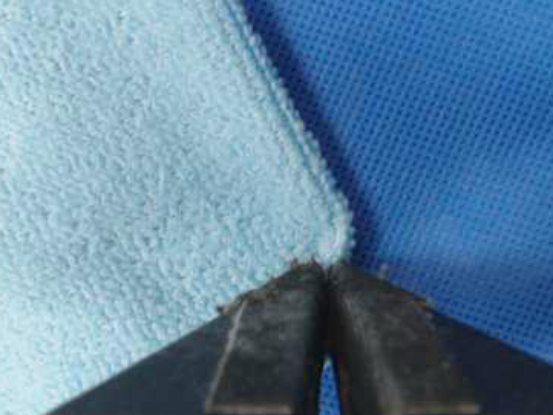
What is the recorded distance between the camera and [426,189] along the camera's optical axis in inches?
6.36

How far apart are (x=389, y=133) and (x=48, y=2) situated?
0.189 ft

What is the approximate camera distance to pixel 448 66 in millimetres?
160

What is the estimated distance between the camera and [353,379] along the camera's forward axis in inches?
4.87

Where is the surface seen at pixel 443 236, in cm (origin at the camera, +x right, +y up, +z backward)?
(2.7, -0.5, -16.2)

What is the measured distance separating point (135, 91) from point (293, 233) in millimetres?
33

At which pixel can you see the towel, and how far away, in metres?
(29,150), 0.159 metres

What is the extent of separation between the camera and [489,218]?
0.530 feet

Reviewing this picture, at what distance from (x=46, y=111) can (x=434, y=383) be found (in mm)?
86

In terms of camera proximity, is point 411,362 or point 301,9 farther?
point 301,9

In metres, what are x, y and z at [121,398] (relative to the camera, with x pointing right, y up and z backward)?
(-0.015, -0.018, -0.093)

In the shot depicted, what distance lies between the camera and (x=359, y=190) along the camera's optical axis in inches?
6.36

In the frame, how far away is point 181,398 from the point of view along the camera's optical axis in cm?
9.4

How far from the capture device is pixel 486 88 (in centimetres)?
16.0

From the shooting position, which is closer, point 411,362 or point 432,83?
point 411,362

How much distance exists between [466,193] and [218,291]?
0.04m

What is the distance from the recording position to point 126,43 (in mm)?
158

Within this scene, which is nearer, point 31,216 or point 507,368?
point 507,368
